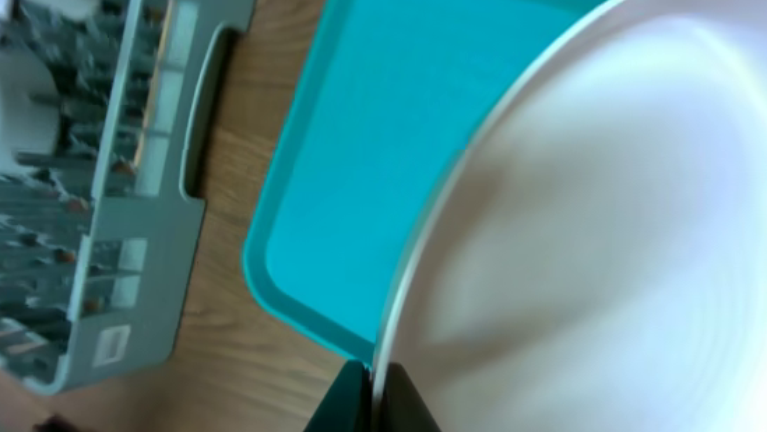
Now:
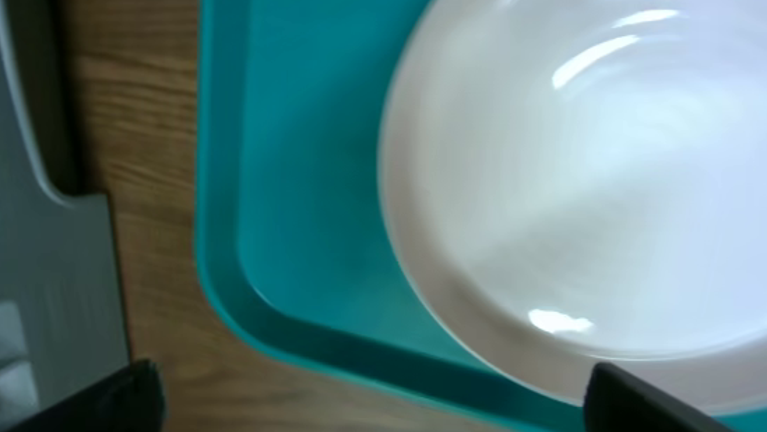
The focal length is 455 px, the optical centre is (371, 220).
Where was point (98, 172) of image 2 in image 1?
[205, 189]
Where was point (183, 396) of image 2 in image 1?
[206, 335]
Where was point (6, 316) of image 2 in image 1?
[140, 247]
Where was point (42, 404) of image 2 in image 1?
[136, 306]
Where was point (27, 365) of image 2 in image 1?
[138, 278]
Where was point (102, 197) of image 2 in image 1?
[204, 202]
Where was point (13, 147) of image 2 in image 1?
[176, 164]
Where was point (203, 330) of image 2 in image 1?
[232, 294]
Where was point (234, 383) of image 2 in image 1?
[239, 332]
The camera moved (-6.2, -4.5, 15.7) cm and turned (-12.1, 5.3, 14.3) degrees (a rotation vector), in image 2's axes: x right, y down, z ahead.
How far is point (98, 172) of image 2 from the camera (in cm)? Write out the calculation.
Same point in image 1: (205, 189)
Lens distortion: small
With the camera's turn undone = (205, 189) rotated by (12.1, -5.3, -14.3) degrees = (135, 139)
Parallax in x = 135 - 98 = 37 px
Pixels from centre = 135 - 371 = -236 px
Depth = (focal length · move right - pixels from centre · move ahead) / parallax = (455 · (-6.2) - (-236) · 15.7) / 37 = (-2821 - (-3705.2)) / 37 = 884.2 / 37 = 23.9 cm
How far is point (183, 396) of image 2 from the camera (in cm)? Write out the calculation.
Same point in image 1: (206, 335)
Lens distortion: small
With the camera's turn undone = (206, 335) rotated by (12.1, -5.3, -14.3) degrees = (187, 282)
Parallax in y = 282 - 396 = -114 px
Pixels from centre = 282 - 220 = 62 px
Depth = (focal length · move down - pixels from centre · move ahead) / parallax = (455 · (-4.5) - 62 · 15.7) / (-114) = (-2047.5 - 973.4) / (-114) = -3020.9 / (-114) = 26.5 cm
